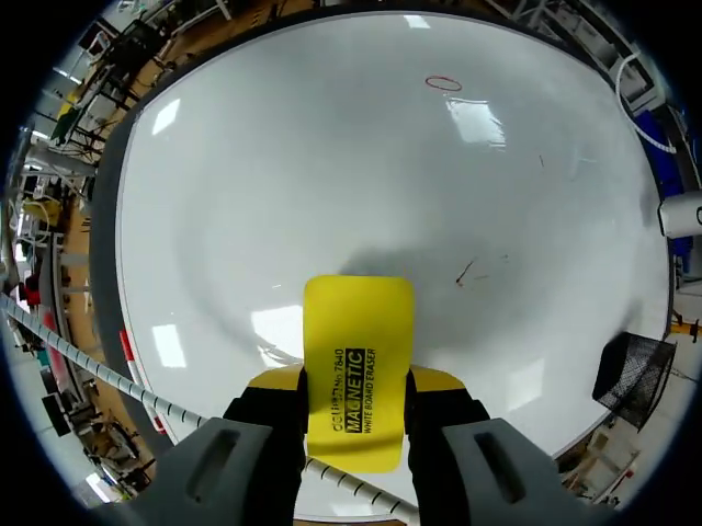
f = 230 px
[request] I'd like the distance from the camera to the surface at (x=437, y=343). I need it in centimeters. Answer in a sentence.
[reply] The camera sees the surface at (x=437, y=343) at a depth of 14.0cm.
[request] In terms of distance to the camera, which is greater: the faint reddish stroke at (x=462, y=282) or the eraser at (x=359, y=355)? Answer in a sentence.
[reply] Of the faint reddish stroke at (x=462, y=282) and the eraser at (x=359, y=355), the more distant from the viewpoint is the faint reddish stroke.
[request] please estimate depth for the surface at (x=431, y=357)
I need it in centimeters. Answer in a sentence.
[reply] Relative to the camera, the surface at (x=431, y=357) sits at a depth of 14.0cm.
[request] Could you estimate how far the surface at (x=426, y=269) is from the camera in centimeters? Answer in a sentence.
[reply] From the look of it, the surface at (x=426, y=269) is 14.1cm from the camera.
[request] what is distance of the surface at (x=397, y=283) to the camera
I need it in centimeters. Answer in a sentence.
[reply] The surface at (x=397, y=283) sits 9.4cm from the camera.
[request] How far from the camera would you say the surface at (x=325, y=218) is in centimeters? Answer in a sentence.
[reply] The surface at (x=325, y=218) sits 14.5cm from the camera.
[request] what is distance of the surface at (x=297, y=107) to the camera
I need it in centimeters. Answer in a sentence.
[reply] The surface at (x=297, y=107) has a depth from the camera of 14.7cm.
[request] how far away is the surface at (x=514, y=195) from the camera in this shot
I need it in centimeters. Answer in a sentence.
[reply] The camera depth at the surface at (x=514, y=195) is 13.6cm.
